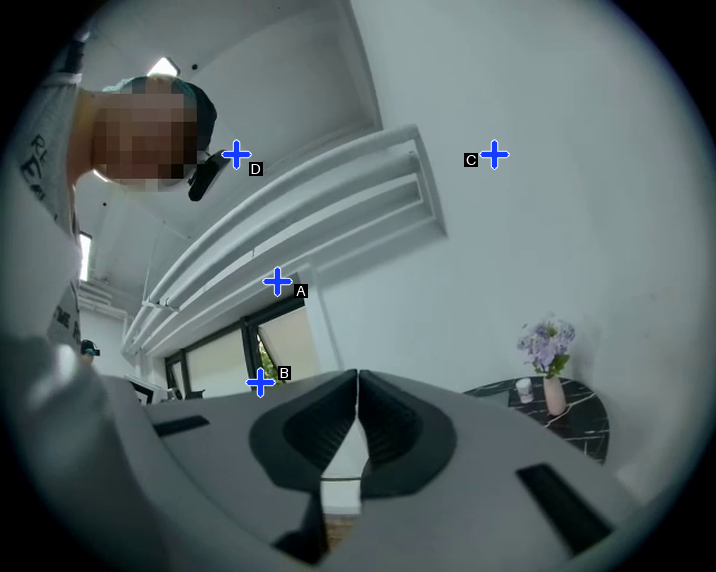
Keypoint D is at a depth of 1.348m.
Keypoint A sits 1.219m from the camera.
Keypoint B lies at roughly 1.320m from the camera.
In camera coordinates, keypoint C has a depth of 0.378m.
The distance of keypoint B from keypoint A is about 0.999m.
